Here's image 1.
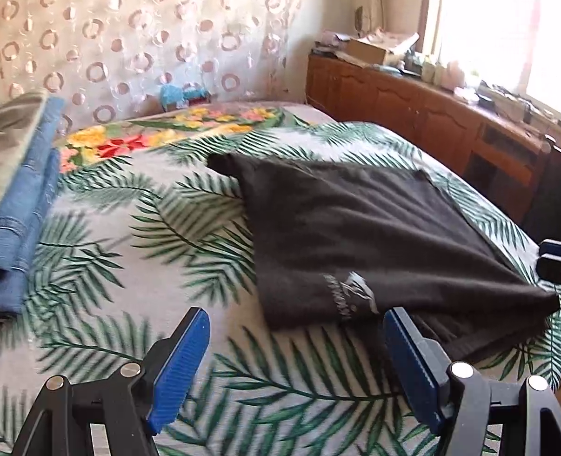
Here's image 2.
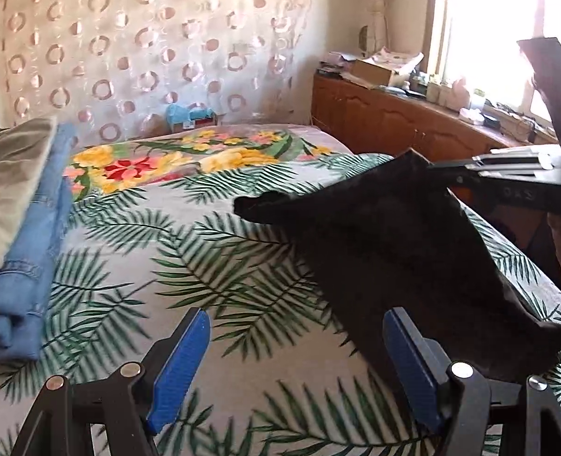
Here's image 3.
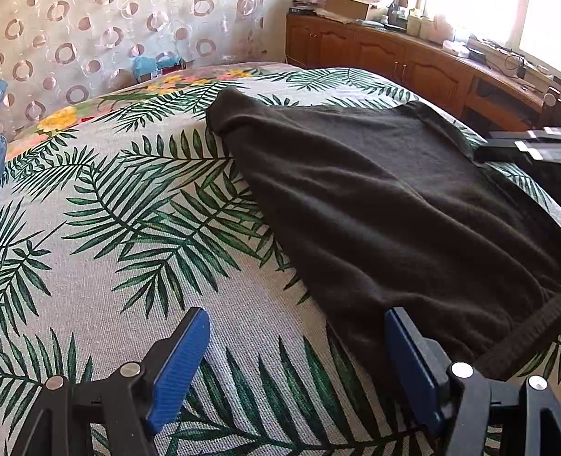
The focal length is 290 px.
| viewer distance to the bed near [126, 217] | 16.2 centimetres |
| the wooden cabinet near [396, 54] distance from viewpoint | 116.3 centimetres |
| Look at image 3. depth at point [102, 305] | 12.0 centimetres |
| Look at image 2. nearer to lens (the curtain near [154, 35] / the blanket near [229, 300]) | the blanket |
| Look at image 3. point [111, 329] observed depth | 11.3 centimetres |
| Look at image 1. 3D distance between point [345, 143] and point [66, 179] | 38.4 centimetres |
